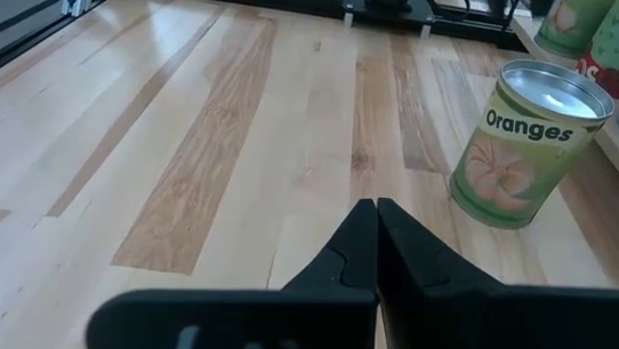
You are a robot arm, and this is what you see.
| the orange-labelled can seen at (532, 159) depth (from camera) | 0.231 meters. |
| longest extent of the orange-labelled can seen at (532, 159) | 0.115 meters. |
